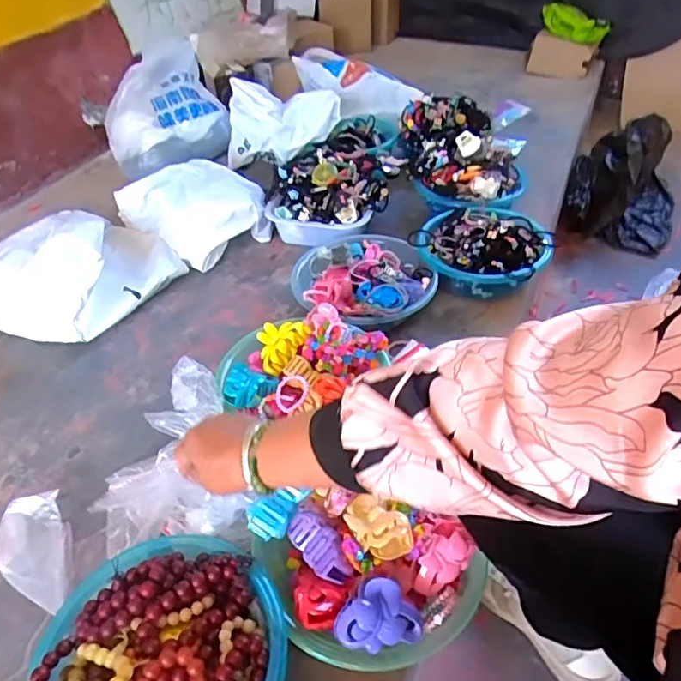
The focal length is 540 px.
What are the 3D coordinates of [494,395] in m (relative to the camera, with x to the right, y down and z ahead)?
(0.095, 0.034, 0.333)

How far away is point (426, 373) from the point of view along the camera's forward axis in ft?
1.220

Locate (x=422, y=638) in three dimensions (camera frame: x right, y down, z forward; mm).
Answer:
(75, 272, 490)

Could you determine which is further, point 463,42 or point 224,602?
point 463,42

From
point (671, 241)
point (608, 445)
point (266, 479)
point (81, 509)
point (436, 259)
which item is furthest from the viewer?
point (671, 241)

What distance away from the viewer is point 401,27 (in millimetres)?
2396

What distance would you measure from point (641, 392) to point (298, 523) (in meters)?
0.390

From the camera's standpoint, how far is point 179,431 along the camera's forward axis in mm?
693

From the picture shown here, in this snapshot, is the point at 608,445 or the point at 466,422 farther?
the point at 466,422

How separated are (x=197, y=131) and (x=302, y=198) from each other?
1.639ft

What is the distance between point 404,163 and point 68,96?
90.4 cm

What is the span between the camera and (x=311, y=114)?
1298mm

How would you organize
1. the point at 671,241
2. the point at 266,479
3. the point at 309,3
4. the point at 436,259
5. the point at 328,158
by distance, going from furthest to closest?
the point at 309,3
the point at 671,241
the point at 328,158
the point at 436,259
the point at 266,479

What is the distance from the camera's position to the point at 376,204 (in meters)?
1.056

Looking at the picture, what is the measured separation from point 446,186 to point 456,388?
2.634ft

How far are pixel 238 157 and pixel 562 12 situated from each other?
4.040 feet

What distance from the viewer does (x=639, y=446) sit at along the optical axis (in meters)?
0.248

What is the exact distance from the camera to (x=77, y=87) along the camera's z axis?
4.563 feet

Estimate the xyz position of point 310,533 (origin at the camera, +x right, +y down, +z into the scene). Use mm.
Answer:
(-30, 195, 541)

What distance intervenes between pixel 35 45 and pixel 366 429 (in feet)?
4.517

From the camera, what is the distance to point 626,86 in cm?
194.3

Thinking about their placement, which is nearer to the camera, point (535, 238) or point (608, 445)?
point (608, 445)

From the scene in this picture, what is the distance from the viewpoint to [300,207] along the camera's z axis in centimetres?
104.1
